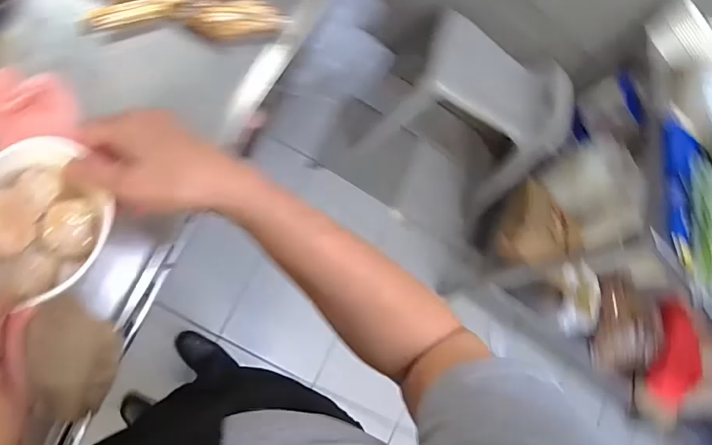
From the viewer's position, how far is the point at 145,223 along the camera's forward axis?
415 mm

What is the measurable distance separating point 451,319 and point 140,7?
0.45m

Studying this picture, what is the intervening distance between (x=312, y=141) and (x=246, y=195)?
1228 mm

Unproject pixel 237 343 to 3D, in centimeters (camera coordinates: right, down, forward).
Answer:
(-31.7, 32.6, 125.0)

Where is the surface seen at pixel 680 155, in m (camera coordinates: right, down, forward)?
(0.677, -0.158, 0.823)

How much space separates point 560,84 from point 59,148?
129.8 cm

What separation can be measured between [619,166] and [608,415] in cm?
100.3

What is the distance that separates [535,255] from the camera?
1317 millimetres

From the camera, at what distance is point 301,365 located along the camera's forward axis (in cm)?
133.5

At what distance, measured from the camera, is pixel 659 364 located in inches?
51.30

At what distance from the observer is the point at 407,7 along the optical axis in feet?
3.92

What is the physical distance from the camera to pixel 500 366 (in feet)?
0.86

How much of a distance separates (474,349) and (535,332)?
1256 mm

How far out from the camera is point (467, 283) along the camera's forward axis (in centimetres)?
146.2

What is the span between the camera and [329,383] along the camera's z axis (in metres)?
1.32

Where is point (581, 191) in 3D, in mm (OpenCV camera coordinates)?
(690, -112, 1352)

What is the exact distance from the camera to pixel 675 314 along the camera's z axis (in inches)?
49.36
